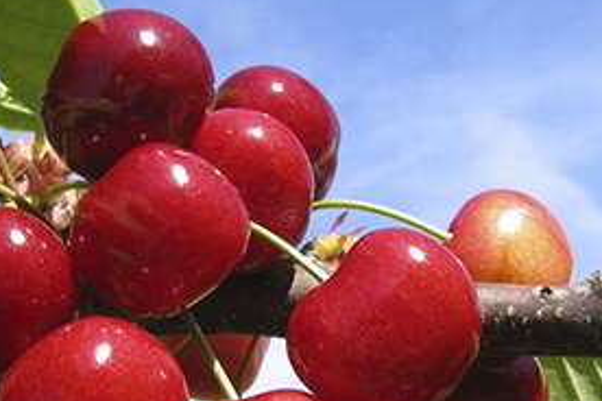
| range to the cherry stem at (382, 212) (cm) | 24.1 |
